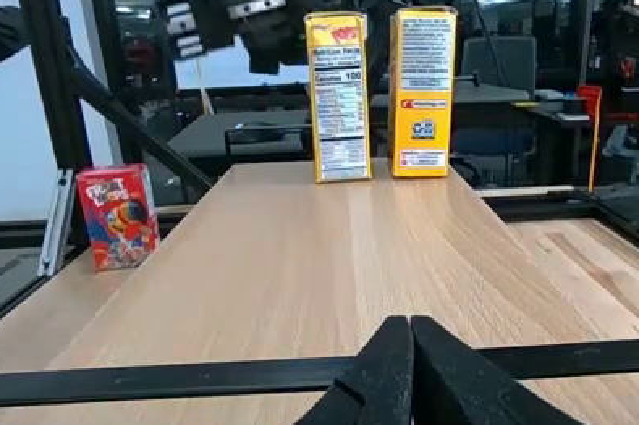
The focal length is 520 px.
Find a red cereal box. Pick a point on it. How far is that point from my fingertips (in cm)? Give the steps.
Where the fingertips would meet: pixel (409, 337), depth ≈ 10.9 cm
Red cereal box: pixel (115, 191), depth ≈ 62.2 cm
Forward = object depth − fingertip depth = 62.2 − 10.9 = 51.3 cm
Right of the fingertips ≈ -30.1 cm
Down from the fingertips ≈ -8.7 cm
Total distance = √(forward² + right² + down²) = √(51.3² + (-30.1)² + (-8.7)²) = 60.1 cm
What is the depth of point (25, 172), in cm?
329.9
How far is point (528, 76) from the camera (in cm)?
340.1
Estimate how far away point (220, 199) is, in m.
0.381
